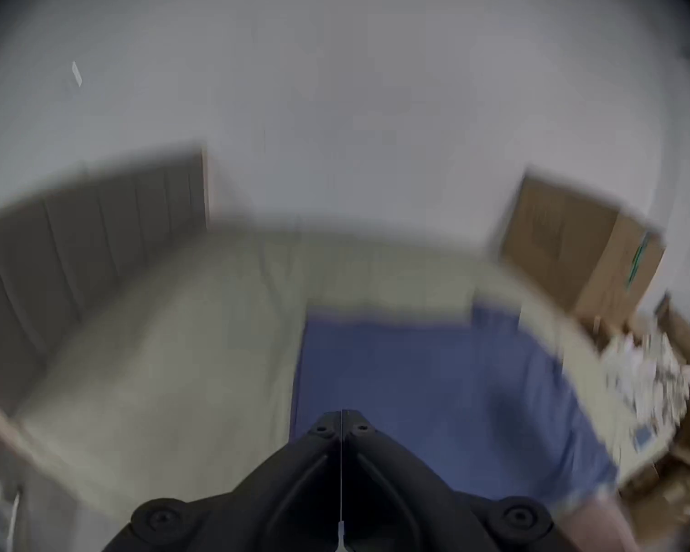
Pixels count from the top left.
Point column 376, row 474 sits 6.1 centimeters from the camera.
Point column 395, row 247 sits 100.3 centimeters from the camera.
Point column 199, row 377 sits 37.1 centimeters from the camera.
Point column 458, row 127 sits 98.8 centimeters from the camera.
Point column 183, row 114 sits 92.4 centimeters from the camera.
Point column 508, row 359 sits 49.1 centimeters from the camera.
